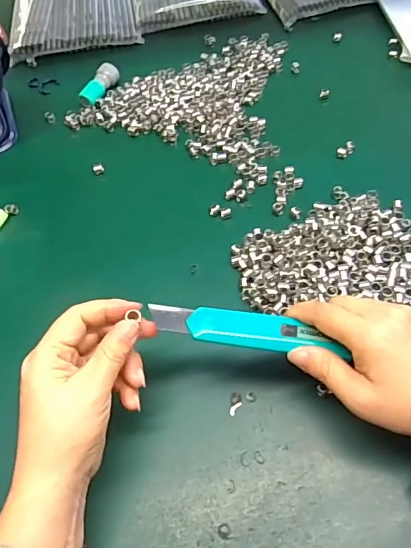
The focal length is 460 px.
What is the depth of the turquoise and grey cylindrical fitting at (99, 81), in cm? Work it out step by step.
Edge pixels: (114, 65), (87, 102)
Physical size ≈ 5.7 cm
Size in the image = sqrt((114 - 87)^2 + (102 - 65)^2) = 46 px
Distance from the camera = focal length * physical size / size in the image = 460 * 5.7 / 46 = 57.0 cm
